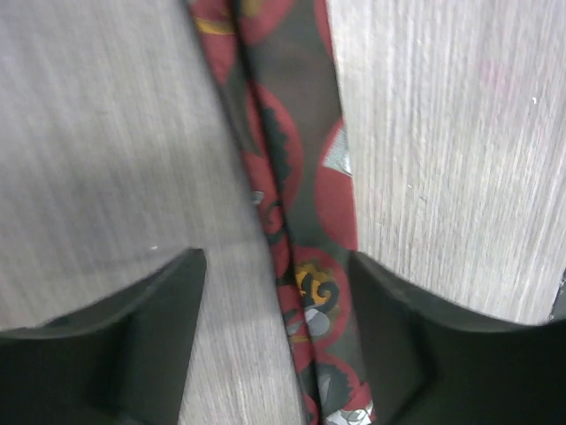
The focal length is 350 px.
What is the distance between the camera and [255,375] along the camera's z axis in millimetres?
202

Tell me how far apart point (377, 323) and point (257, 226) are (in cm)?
7.6

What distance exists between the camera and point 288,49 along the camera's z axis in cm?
12.3

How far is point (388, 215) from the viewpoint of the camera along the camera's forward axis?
0.586ft

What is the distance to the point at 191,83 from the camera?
5.19 inches

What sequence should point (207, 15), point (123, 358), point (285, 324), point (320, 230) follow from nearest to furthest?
point (123, 358), point (207, 15), point (320, 230), point (285, 324)

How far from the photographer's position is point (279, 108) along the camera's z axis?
0.13 meters

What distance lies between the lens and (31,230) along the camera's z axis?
139 millimetres

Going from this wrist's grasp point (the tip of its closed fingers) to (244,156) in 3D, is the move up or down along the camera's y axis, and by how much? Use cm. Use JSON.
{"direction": "up", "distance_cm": 4.2}

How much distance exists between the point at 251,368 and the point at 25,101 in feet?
0.55

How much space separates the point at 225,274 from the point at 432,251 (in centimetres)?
11.6

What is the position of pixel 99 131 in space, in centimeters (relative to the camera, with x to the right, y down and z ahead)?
(-7.0, -3.1, 13.1)

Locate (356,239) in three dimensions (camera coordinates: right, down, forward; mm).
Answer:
(36, 12, 171)

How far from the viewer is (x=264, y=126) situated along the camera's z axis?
0.13 meters

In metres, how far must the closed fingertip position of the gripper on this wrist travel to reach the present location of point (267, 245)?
0.02

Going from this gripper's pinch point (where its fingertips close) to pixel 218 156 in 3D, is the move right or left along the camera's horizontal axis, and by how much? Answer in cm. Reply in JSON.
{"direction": "left", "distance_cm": 2.4}

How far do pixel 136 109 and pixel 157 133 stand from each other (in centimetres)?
1.1

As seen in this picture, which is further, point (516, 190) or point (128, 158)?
point (516, 190)

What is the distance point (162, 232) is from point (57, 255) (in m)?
0.04

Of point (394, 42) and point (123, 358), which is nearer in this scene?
point (123, 358)

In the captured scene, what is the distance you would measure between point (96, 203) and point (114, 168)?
1.7 centimetres

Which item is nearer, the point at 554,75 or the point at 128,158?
the point at 128,158

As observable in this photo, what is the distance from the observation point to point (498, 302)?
22.8 centimetres

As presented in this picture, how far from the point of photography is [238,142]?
0.14 meters

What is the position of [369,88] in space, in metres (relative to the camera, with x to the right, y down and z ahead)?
(0.037, -0.054, 0.149)

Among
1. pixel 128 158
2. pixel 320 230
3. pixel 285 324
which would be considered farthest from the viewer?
pixel 285 324

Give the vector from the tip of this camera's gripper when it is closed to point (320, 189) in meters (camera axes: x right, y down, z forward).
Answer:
(0.019, -0.029, 0.002)
